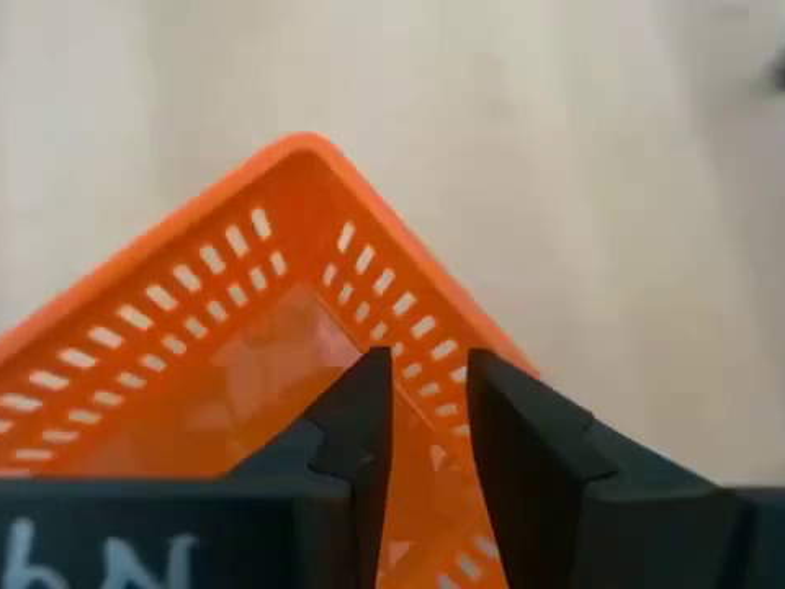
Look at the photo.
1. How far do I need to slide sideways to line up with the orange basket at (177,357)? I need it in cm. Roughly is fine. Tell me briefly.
Best guess: 7 centimetres to the left.
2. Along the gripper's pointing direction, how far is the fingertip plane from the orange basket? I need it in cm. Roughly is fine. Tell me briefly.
It's 4 centimetres.
